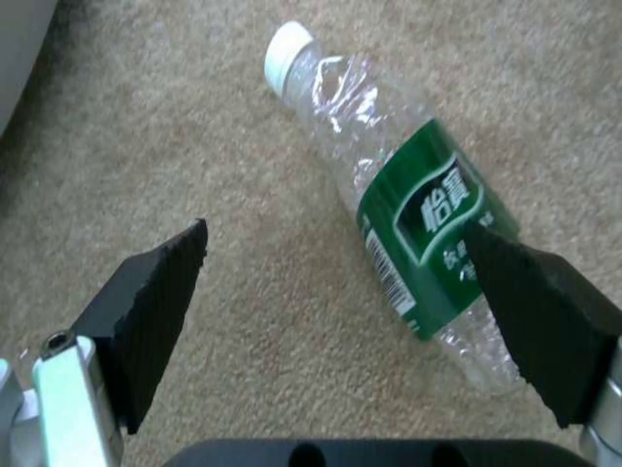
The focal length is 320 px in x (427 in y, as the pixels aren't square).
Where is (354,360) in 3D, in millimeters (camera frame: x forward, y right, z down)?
(172, 24, 52)

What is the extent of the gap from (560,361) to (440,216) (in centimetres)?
6.5

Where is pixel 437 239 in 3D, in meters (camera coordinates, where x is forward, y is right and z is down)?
(0.137, 0.054, 0.003)

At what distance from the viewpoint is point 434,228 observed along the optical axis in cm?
13.8

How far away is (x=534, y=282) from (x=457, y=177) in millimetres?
60

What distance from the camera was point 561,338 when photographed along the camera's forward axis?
0.260 feet

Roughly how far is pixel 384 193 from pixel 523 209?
10.3 cm

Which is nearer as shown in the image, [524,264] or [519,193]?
[524,264]

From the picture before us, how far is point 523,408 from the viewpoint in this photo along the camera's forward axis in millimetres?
161

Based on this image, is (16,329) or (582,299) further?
(16,329)

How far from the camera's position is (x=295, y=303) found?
18.2 cm

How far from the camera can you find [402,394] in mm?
166

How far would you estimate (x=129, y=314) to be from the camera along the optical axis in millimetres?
76

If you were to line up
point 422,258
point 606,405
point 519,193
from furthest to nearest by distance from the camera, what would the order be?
point 519,193 > point 422,258 > point 606,405

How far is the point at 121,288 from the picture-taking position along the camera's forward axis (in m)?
0.083

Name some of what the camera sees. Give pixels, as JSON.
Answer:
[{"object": "clear green-labelled bottle", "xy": [415, 227]}]

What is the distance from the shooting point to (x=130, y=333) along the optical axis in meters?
0.075

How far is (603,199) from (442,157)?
0.124 meters
